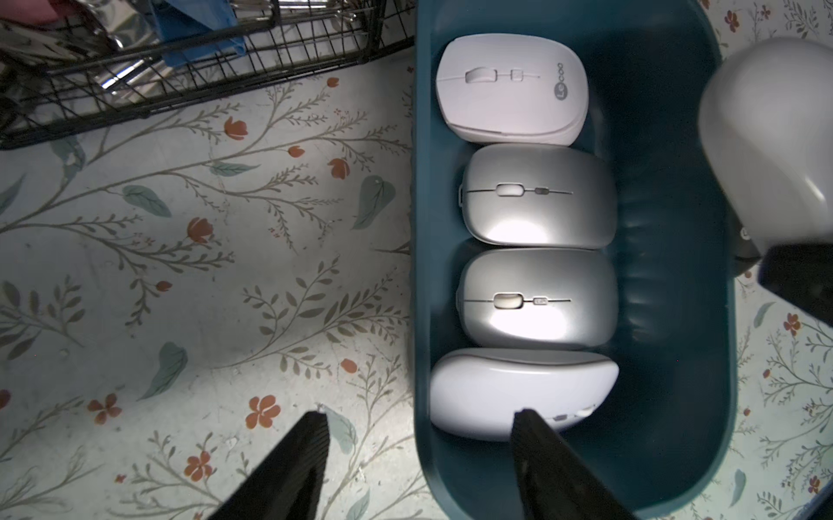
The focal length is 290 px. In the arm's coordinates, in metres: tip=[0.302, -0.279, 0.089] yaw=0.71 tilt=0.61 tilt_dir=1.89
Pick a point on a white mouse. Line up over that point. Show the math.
White mouse: pixel (487, 383)
Spot straight below the gripper: (407, 409)
Error right in the picture ≈ 0.048 m
Error up in the picture ≈ -0.003 m
Picture right, in the arm's axes = (cos(yaw), sin(yaw)) = (cos(0.71), sin(0.71)) = (0.758, 0.652)
Picture up, in the arm's axes = (-sin(yaw), cos(yaw)) = (-0.652, 0.758)
Move = error right * picture right + error up * picture up = 0.048 * (0.758, 0.652) + (-0.003) * (-0.652, 0.758) = (0.038, 0.029) m
Target = tip + move = (0.302, -0.279) + (0.038, 0.029) = (0.340, -0.250) m
Length of the move = sqrt(0.038^2 + 0.029^2) = 0.048 m
Lined up before the move (within 0.02 m)? 0.048 >= 0.02, so no
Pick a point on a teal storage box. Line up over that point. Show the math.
Teal storage box: pixel (652, 443)
Spot straight below the gripper: (407, 409)
Error right in the picture ≈ 0.137 m
Error up in the picture ≈ -0.036 m
Picture right, in the arm's axes = (cos(yaw), sin(yaw)) = (cos(0.71), sin(0.71)) = (0.758, 0.652)
Picture up, in the arm's axes = (-sin(yaw), cos(yaw)) = (-0.652, 0.758)
Move = error right * picture right + error up * picture up = 0.137 * (0.758, 0.652) + (-0.036) * (-0.652, 0.758) = (0.127, 0.062) m
Target = tip + move = (0.302, -0.279) + (0.127, 0.062) = (0.429, -0.217) m
Length of the move = sqrt(0.127^2 + 0.062^2) = 0.141 m
Lined up before the move (within 0.02 m)? 0.141 >= 0.02, so no
